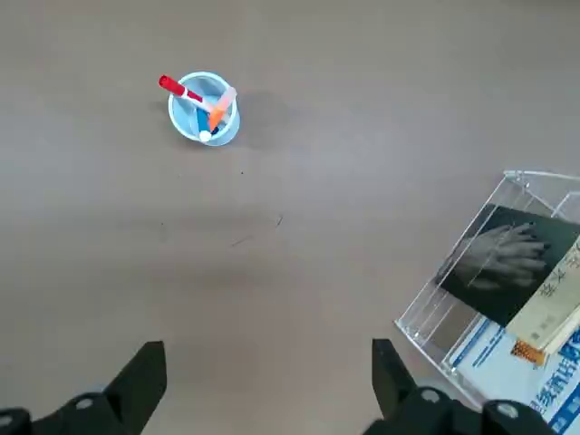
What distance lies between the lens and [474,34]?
559mm

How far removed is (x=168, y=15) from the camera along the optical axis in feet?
1.789

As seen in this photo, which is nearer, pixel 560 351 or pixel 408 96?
pixel 560 351

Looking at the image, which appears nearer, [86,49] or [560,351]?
[560,351]

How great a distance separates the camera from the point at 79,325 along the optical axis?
0.587 meters

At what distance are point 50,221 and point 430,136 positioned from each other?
639 millimetres

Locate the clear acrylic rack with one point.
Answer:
(507,299)

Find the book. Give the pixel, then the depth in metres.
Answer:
[509,263], 0.491 metres

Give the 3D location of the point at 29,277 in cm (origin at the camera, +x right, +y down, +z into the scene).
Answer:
(-43.4, 9.7, 57.7)

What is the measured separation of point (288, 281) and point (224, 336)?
0.478ft

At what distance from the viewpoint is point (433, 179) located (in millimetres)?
581

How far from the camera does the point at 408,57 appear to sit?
560mm

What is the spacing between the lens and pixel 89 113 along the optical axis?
556mm

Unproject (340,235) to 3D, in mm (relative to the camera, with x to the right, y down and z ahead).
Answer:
(82, 27, 585)

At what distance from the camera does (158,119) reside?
1.838 feet

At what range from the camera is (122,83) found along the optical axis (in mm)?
553

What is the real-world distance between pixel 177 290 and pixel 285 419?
0.297 metres

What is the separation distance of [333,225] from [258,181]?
143mm

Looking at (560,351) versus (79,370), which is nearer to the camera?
(560,351)

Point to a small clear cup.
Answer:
(204, 108)
